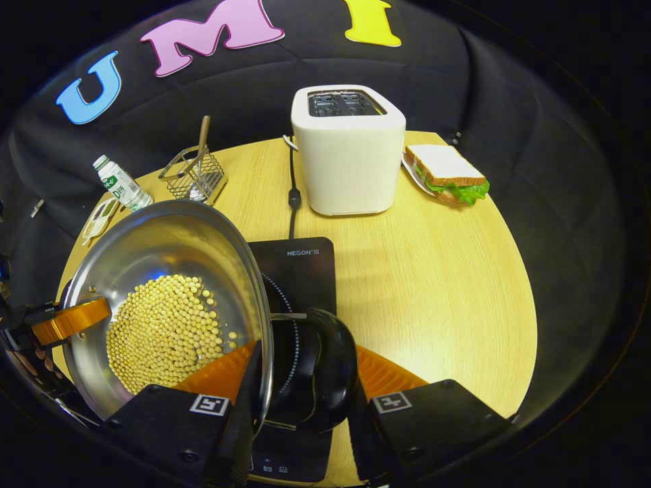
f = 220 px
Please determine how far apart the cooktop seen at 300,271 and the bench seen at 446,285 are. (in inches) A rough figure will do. 7 inches
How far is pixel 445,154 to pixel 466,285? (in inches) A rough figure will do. 10 inches
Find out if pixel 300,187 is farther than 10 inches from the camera Yes
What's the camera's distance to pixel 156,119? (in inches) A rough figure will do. 16 inches
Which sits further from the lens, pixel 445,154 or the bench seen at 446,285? Pixel 445,154
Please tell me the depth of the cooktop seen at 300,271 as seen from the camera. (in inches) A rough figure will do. 9 inches
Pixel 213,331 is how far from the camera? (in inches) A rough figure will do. 6 inches
